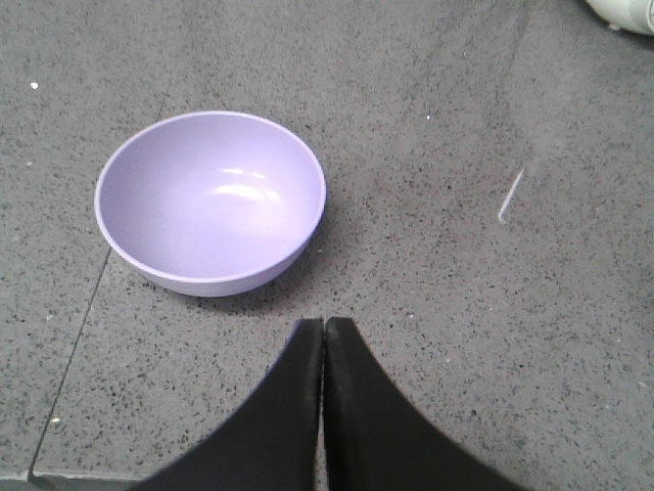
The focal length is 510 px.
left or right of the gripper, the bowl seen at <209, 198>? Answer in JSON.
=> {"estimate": "left"}
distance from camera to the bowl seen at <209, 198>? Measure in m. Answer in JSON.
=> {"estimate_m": 0.349}
